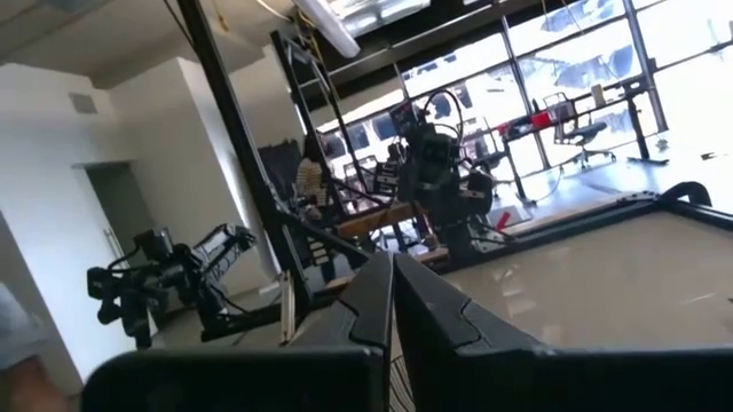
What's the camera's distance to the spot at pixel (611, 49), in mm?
about 3575 millimetres
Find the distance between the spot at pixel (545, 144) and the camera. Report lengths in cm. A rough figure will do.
about 374 centimetres
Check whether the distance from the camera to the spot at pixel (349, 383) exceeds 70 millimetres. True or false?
false
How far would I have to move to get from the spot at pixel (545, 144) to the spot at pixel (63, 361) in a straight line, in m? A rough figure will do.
about 4.35 metres
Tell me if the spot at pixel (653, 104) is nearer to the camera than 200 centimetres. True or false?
false
